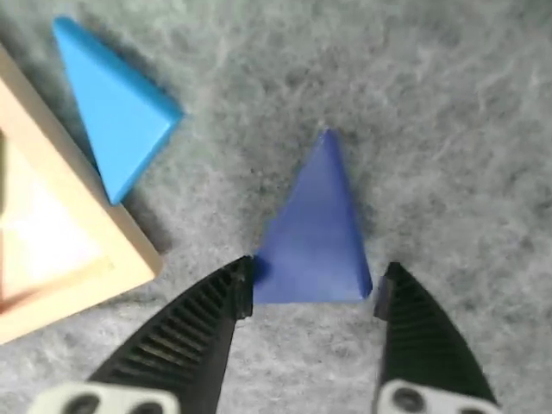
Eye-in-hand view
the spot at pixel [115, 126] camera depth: 0.097 m
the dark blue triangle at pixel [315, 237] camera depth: 0.115 m
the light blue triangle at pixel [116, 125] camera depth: 0.097 m
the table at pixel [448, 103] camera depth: 0.099 m
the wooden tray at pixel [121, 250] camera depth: 0.115 m
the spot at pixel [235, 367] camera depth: 0.151 m
